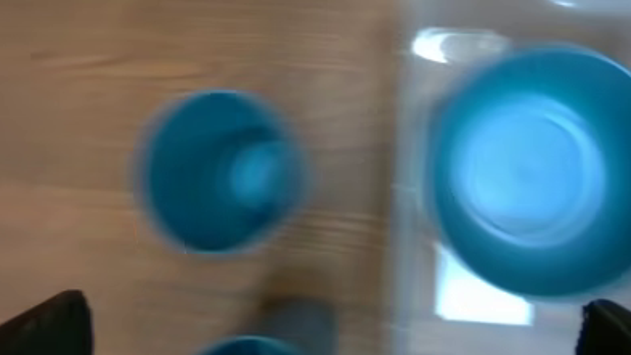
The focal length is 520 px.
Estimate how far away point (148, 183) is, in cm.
31.7
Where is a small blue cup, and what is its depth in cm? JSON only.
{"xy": [554, 185], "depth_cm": 39.9}
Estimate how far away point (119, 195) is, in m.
0.458
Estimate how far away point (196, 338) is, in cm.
43.9
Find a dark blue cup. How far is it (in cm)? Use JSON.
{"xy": [222, 177], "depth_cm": 43.8}
